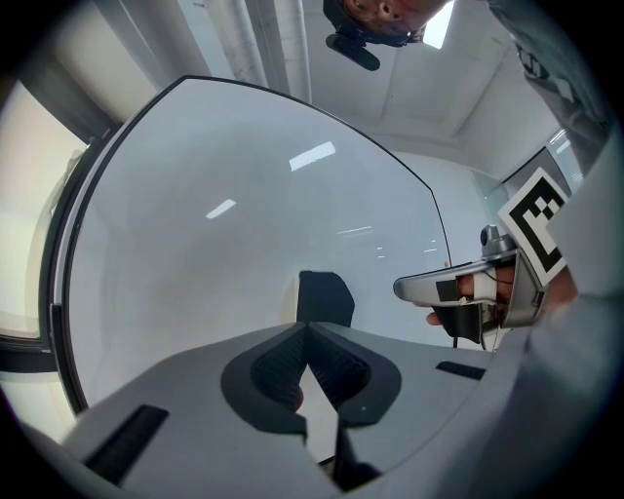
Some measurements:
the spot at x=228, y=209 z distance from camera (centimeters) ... 18.1
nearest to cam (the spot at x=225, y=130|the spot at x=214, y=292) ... spot at x=214, y=292
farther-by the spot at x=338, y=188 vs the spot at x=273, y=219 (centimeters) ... 8.1
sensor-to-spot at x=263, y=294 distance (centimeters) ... 17.8
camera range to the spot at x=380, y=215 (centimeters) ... 33.9
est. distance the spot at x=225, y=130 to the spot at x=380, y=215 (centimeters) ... 37.9
